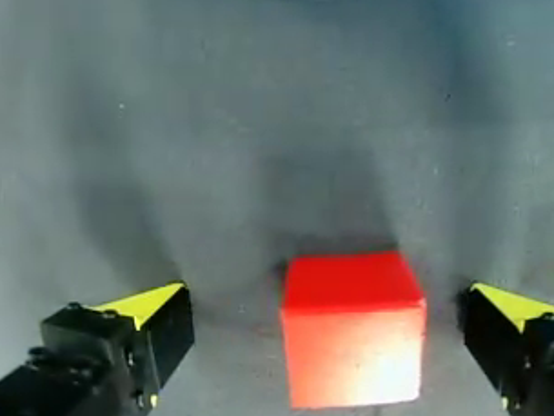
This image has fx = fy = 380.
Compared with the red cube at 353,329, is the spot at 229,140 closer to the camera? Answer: No.
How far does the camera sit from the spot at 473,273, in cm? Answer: About 9.8 cm.
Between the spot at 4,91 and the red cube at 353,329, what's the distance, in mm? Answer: About 126 mm.
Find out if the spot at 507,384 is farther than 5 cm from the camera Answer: Yes.
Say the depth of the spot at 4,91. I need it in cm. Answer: About 10.1 cm.
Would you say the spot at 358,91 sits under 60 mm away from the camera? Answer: No.
